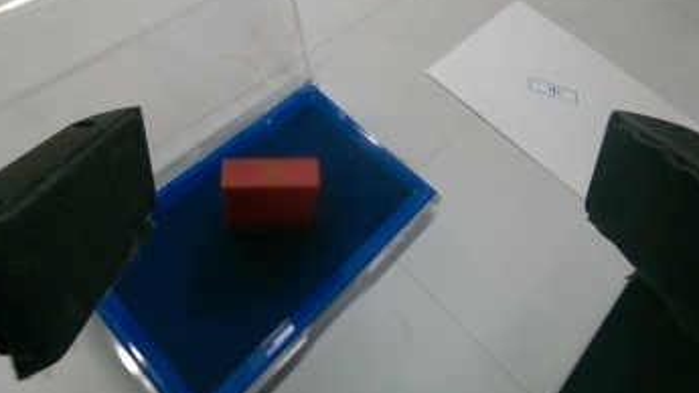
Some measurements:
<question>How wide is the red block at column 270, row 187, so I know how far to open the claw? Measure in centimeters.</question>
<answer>Approximately 3 cm</answer>
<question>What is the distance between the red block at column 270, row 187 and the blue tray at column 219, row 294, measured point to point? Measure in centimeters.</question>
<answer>Approximately 5 cm</answer>
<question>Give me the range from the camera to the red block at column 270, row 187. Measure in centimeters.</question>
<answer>Approximately 15 cm</answer>
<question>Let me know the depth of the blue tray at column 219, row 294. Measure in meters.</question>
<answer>Approximately 0.17 m</answer>
